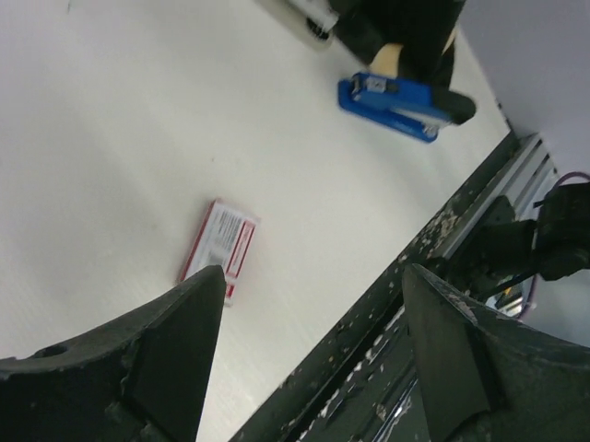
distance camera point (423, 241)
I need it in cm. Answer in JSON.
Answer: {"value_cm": 43.9}
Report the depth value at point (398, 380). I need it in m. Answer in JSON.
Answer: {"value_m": 0.369}
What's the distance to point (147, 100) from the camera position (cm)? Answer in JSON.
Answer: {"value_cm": 29.5}
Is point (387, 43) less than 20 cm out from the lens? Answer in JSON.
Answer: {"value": false}
